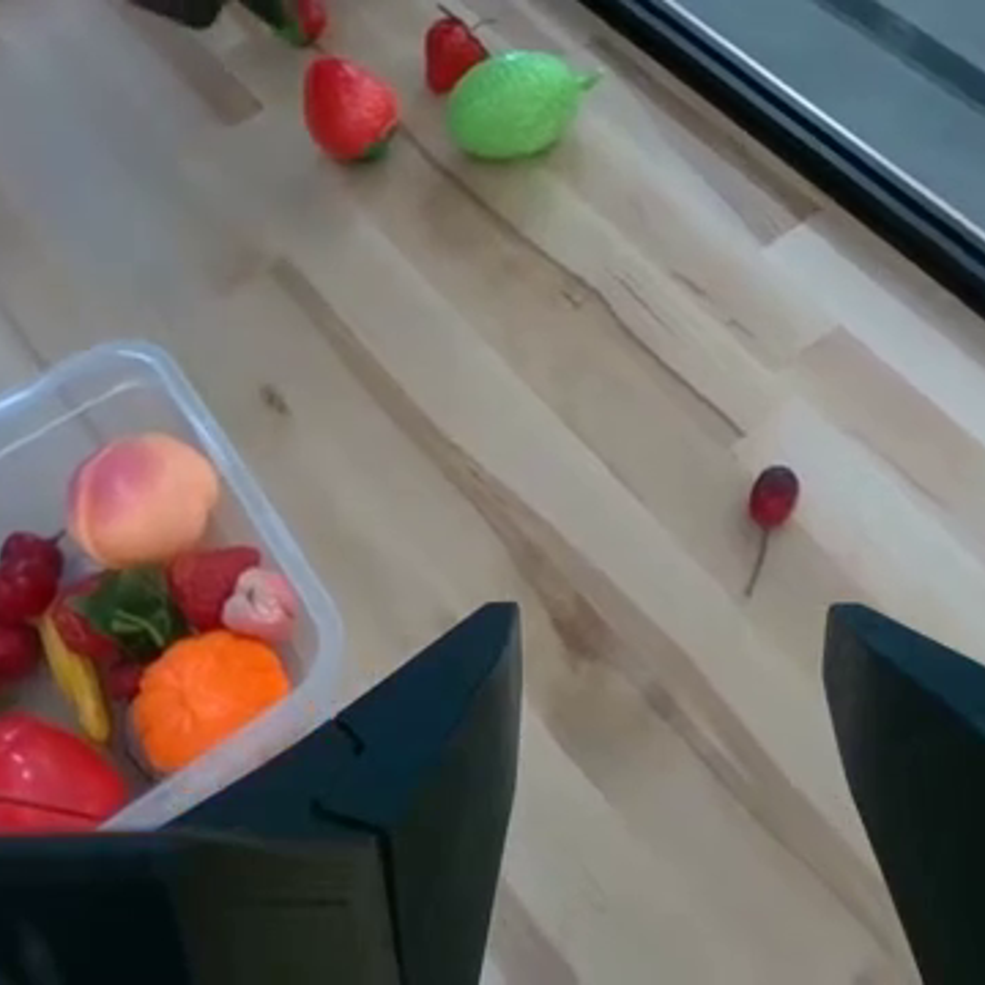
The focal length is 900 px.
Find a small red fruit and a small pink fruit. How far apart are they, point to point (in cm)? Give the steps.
Small red fruit: at (455, 50), depth ≈ 46.4 cm
Small pink fruit: at (143, 488), depth ≈ 33.1 cm
Gap across the image ≈ 24.7 cm
Depth gap = 46.4 - 33.1 = 13.3 cm
Straight-line distance = √(gap across the image² + depth gap²) = √(24.7² + 13.3²) = 28.1 cm
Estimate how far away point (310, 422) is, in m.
0.394
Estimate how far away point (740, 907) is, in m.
0.308
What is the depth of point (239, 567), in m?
0.336
